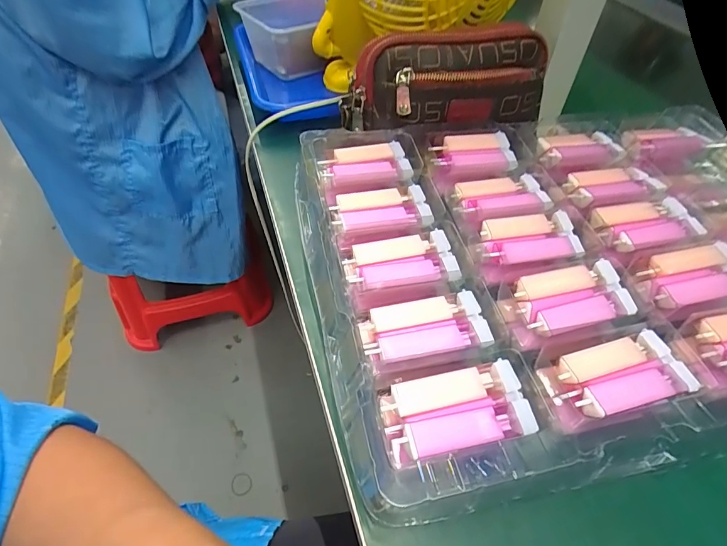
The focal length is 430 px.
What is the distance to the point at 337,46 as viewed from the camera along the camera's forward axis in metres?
0.477

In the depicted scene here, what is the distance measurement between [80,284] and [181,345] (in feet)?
1.309

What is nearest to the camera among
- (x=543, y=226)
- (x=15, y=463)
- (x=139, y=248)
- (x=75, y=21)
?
(x=15, y=463)

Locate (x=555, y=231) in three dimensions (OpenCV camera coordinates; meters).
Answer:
(0.140, -0.030, 0.310)

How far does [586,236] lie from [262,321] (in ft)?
3.337

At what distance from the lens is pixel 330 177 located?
1.090ft

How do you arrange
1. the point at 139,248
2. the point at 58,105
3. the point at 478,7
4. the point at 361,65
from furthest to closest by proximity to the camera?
the point at 139,248 → the point at 58,105 → the point at 478,7 → the point at 361,65

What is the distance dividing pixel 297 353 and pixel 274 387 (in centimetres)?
10.3

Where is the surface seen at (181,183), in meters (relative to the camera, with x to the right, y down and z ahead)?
(-0.350, -0.171, 0.817)

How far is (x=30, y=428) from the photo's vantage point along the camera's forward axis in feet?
0.763

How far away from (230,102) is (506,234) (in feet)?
2.524

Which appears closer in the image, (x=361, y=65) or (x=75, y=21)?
(x=361, y=65)

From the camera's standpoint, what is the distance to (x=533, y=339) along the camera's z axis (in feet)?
0.871

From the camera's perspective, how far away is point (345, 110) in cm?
39.7

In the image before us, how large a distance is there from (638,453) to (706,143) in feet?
1.111

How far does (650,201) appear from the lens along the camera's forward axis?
33.7 centimetres

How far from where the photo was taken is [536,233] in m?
0.308

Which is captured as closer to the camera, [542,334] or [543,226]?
[542,334]

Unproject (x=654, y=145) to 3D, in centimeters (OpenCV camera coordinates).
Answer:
(26.8, -11.7, 39.2)

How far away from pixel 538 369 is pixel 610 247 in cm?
13.1

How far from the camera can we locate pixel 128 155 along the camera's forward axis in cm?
75.6

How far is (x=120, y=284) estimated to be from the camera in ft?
3.747

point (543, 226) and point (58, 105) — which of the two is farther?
point (58, 105)
